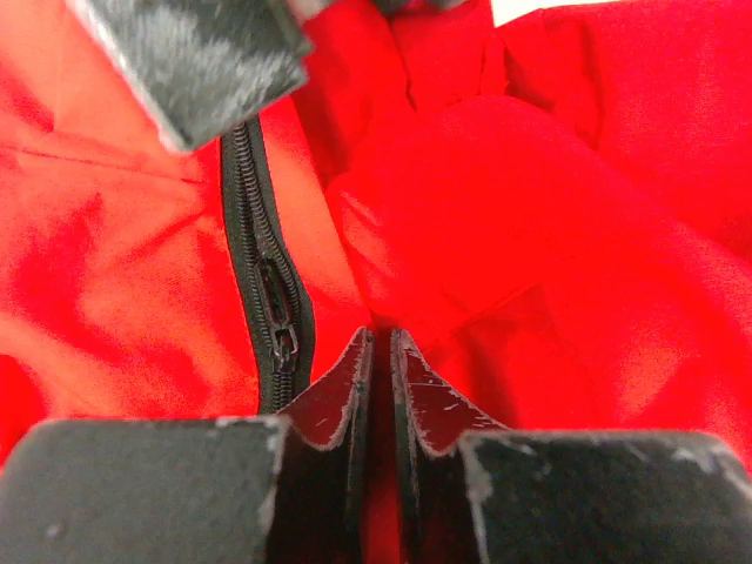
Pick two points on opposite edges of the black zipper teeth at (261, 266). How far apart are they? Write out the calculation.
Actual size ≈ 1.3 cm
Endpoints: (247, 269), (286, 263)
Apparent size = √((286 - 247)² + (269 - 263)²) = 39 px
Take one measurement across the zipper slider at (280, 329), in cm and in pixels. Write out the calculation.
Actual size ≈ 3.5 cm
Endpoints: (268, 260), (288, 373)
Apparent size = √((288 - 268)² + (373 - 260)²) = 115 px
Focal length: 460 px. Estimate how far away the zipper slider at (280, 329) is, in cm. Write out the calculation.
Distance from the camera = focal length × actual size / apparent size = 460 × 3.5 / 115 = 14.0 cm
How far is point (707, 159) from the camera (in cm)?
13.6
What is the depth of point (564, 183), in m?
0.14
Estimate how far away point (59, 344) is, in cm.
15.2
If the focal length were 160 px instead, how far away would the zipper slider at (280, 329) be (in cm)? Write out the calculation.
Distance from the camera = focal length × actual size / apparent size = 160 × 3.5 / 115 = 4.9 cm
